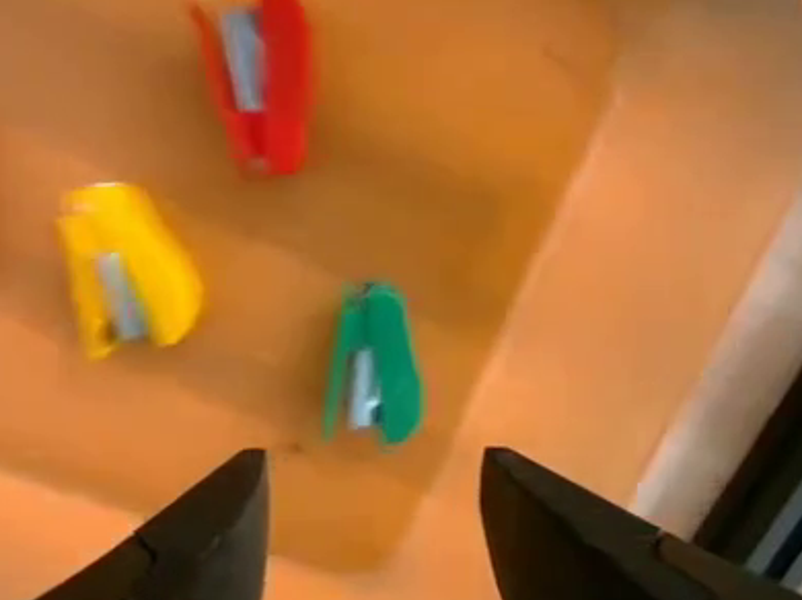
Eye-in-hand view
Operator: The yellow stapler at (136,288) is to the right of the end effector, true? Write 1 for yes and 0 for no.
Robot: 0
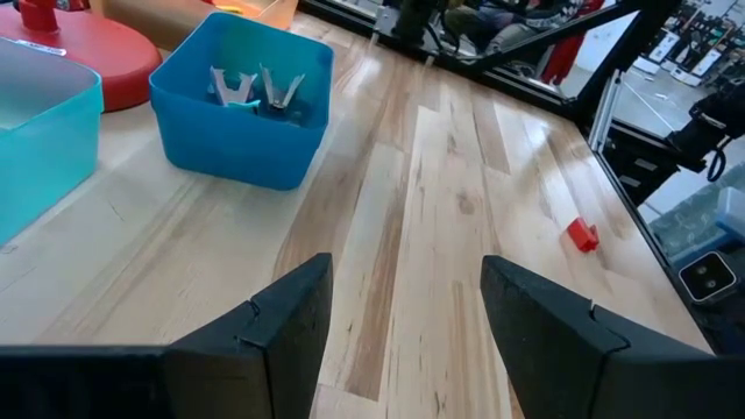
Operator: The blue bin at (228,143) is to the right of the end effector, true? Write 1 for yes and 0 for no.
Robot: 0
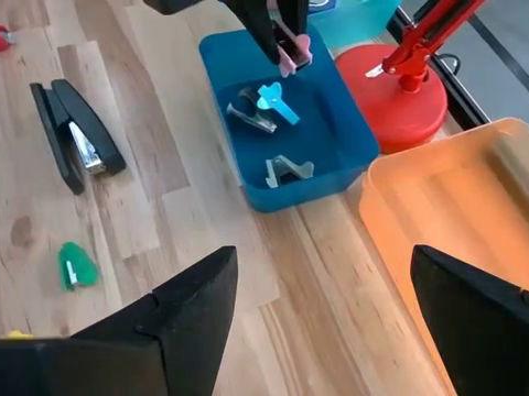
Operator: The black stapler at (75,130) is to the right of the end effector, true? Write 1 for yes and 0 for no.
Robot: 0
